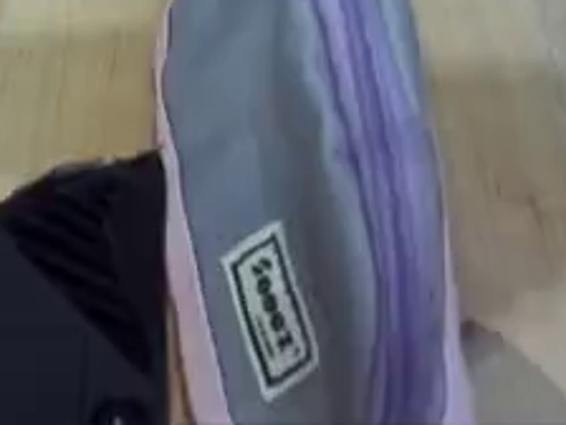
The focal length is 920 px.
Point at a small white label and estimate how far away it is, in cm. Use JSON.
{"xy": [281, 342], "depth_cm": 21.9}
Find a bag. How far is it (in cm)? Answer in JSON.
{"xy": [309, 274], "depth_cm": 21.1}
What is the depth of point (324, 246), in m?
0.207
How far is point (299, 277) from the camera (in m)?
0.215
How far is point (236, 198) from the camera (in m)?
0.243
